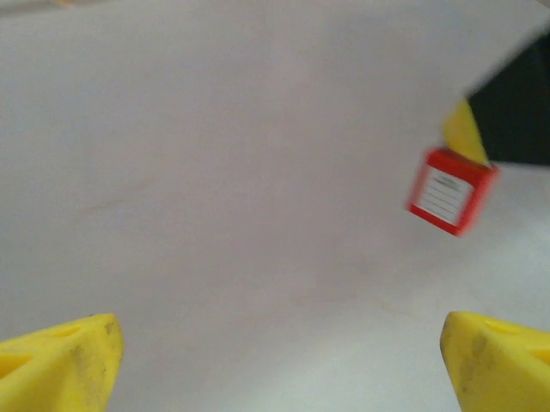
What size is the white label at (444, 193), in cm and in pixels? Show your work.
Actual span ≈ 2.8 cm
Opposite edges: (435, 215), (452, 176)
Span in pixels = sqrt((452 - 435)^2 + (215 - 176)^2) = 43 px
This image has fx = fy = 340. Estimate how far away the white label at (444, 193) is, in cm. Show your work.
Depth = focal length * actual span / span in pixels = 340 * 2.8 / 43 = 22.1 cm
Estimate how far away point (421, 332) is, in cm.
24.8
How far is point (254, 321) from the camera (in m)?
0.24
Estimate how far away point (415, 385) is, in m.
0.23
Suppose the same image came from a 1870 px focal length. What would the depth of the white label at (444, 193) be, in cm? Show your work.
Depth = focal length * actual span / span in pixels = 1870 * 2.8 / 43 = 121.8 cm
